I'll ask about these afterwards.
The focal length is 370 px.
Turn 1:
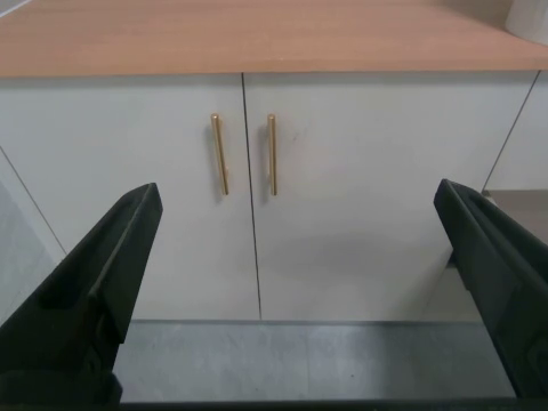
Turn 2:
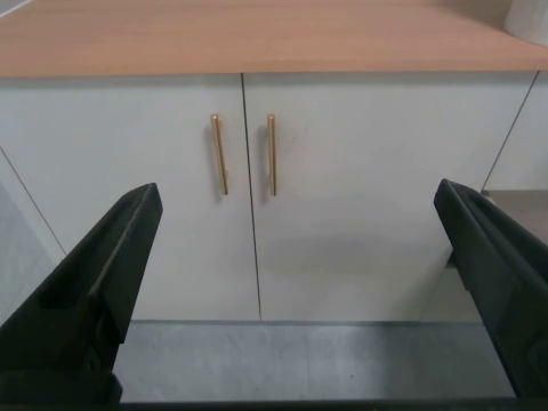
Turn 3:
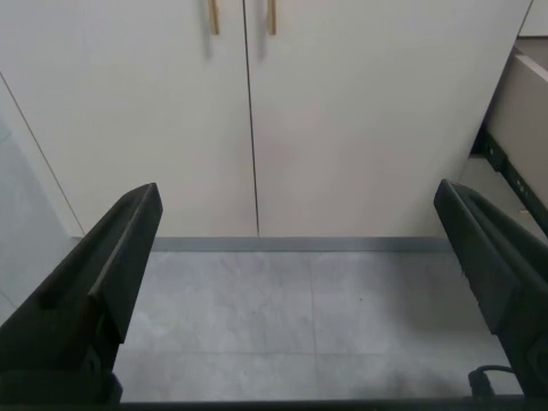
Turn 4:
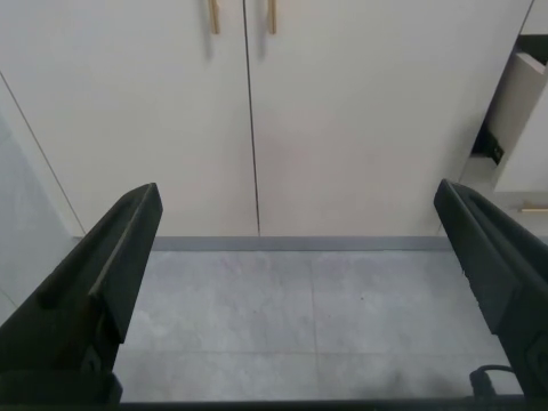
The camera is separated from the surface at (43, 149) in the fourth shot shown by 27.9 inches.
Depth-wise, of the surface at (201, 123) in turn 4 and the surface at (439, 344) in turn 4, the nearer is the surface at (201, 123) in turn 4.
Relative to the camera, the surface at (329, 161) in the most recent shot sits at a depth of 29.2 inches.
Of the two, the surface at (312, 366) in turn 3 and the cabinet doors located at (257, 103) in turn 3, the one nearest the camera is the cabinet doors located at (257, 103) in turn 3.
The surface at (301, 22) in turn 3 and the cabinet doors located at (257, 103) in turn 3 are 6.0 inches apart.
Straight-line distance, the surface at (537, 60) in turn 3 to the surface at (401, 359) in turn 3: 24.2 inches.
